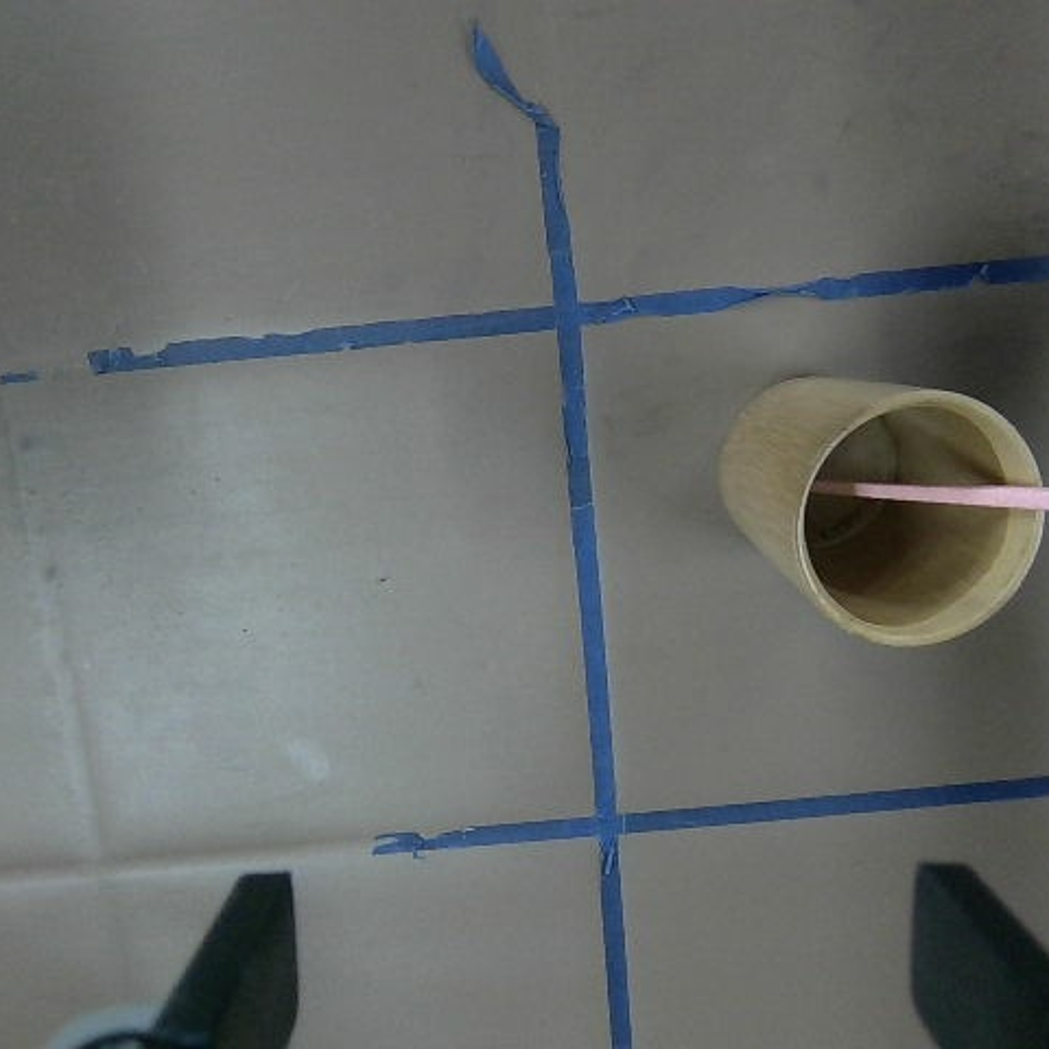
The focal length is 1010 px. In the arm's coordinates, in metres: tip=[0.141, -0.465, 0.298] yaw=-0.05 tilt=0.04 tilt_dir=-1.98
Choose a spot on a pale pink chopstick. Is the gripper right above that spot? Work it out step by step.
Pale pink chopstick: at (1010, 497)
Going straight down, the gripper lands at: (560, 567)
Error right in the image ≈ 0.144 m
Error up in the image ≈ 0.042 m
Image right, in the arm's axes = (cos(yaw), sin(yaw)) = (cos(-0.05), sin(-0.05)) = (0.999, -0.050)
Image up, in the arm's axes = (-sin(yaw), cos(yaw)) = (0.050, 0.999)
Move = error right × image right + error up × image up = 0.144 × (0.999, -0.050) + 0.042 × (0.050, 0.999) = (0.146, 0.035) m
Target = tip + move = (0.141, -0.465) + (0.146, 0.035) = (0.287, -0.430) m
Distance to move = √(0.146² + 0.035²) = 0.150 m
Lined up (within 0.02 m)? 0.150 ≥ 0.02, so no
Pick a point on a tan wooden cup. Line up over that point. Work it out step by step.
Tan wooden cup: at (903, 573)
Going straight down, the gripper lands at: (560, 567)
Error right in the image ≈ 0.129 m
Error up in the image ≈ 0.007 m
Image right, in the arm's axes = (cos(yaw), sin(yaw)) = (cos(-0.05), sin(-0.05)) = (0.999, -0.050)
Image up, in the arm's axes = (-sin(yaw), cos(yaw)) = (0.050, 0.999)
Move = error right × image right + error up × image up = 0.129 × (0.999, -0.050) + 0.007 × (0.050, 0.999) = (0.129, 0.001) m
Target = tip + move = (0.141, -0.465) + (0.129, 0.001) = (0.270, -0.464) m
Distance to move = √(0.129² + 0.001²) = 0.129 m
Lined up before the move (within 0.02 m)? 0.129 ≥ 0.02, so no
